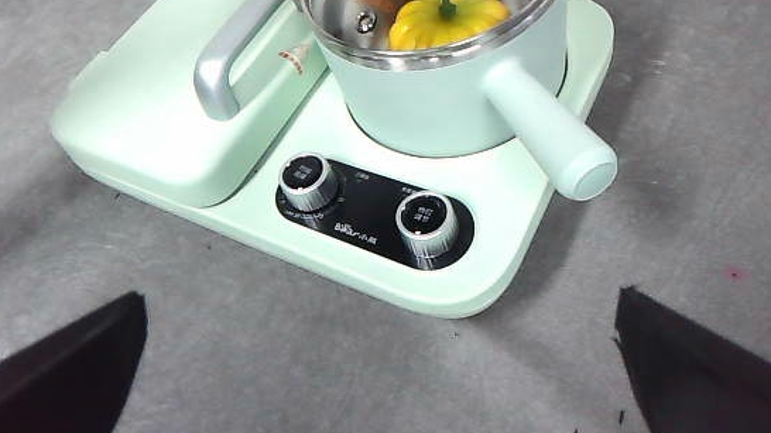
If the chrome handle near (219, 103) got shoved away from the glossy yellow pumpkin, would it move to the right from the camera's view?
A. no
B. yes
A
Swiping the glossy yellow pumpkin toward the gripper: left or right, from the camera's view?
A. left
B. right
A
Is the gripper's right side, from the camera's view, the side facing the chrome handle?
A. yes
B. no
B
Working up from the photo's lower edge, would the chrome handle be met sooner than the glossy yellow pumpkin?
A. yes
B. no
A
